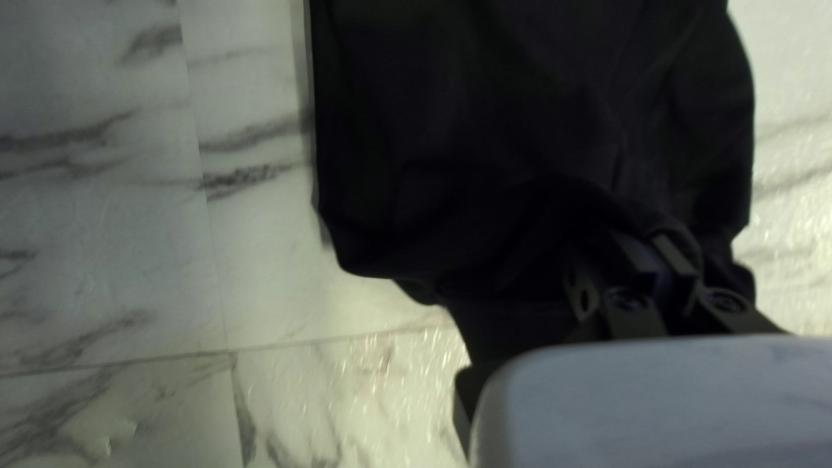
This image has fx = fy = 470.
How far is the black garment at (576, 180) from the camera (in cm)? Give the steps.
Physical span ≈ 25.3 cm
Edges: (317, 180), (750, 180)
Span in pixels = 750 − 317 = 433 px
Depth = focal length × physical span ÷ span in pixels = 470 × 25.3 ÷ 433 = 27.5 cm
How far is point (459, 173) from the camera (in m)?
0.251
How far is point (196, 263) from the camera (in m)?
0.265
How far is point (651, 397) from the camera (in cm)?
6.8
